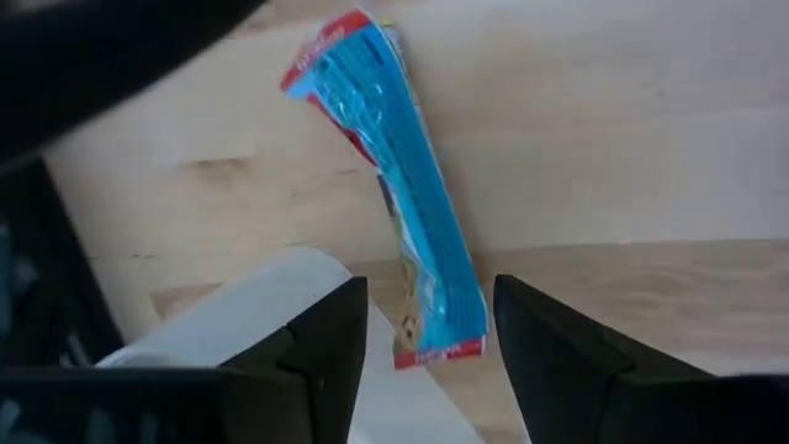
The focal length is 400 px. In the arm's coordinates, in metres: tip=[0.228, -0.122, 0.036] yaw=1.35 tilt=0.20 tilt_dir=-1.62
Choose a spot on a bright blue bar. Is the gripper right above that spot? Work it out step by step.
Bright blue bar: pixel (393, 202)
Where the gripper would land: (444, 250)
Gap right in the picture: about -0.018 m
Gap up in the picture: about 0.015 m
Picture right, in the arm's axes = (cos(yaw), sin(yaw)) = (cos(1.35), sin(1.35)) = (0.219, 0.976)
Picture up, in the arm's axes = (-sin(yaw), cos(yaw)) = (-0.976, 0.219)
Move = gap right * picture right + gap up * picture up = -0.018 * (0.219, 0.976) + 0.015 * (-0.976, 0.219) = (-0.019, -0.014) m
Goal = tip + move = (0.228, -0.122) + (-0.019, -0.014) = (0.209, -0.136) m
Length of the move = sqrt((-0.019)^2 + (-0.014)^2) = 0.024 m
Lined up (within 0.02 m)? 0.024 >= 0.02, so no
